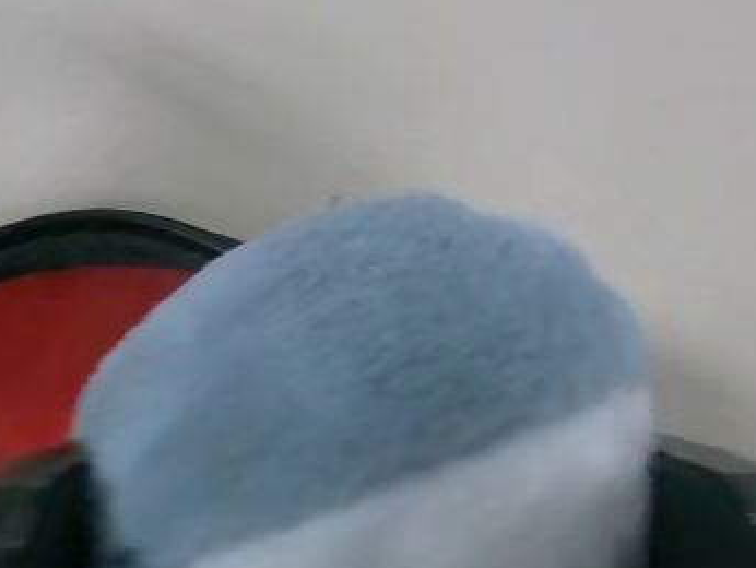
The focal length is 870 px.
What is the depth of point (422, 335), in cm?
8.2
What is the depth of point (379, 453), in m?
0.077
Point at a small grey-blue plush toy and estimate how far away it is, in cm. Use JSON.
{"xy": [368, 448], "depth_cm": 7.7}
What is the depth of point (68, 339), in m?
0.176
